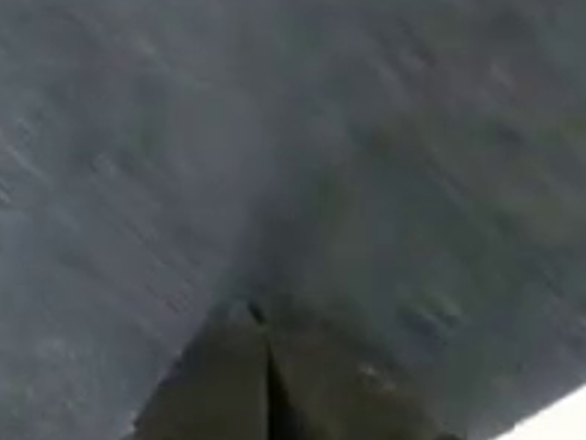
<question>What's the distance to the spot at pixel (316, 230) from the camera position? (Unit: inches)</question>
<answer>3.9 inches</answer>
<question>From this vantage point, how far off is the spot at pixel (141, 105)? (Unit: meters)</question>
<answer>0.095 meters</answer>
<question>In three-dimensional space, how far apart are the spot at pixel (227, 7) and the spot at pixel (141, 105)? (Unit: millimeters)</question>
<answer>13 millimeters</answer>
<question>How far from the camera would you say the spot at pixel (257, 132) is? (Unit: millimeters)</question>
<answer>96 millimeters</answer>
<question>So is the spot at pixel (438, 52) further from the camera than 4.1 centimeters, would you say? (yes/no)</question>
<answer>Yes</answer>
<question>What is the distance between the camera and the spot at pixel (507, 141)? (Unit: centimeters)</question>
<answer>9.7 centimeters</answer>
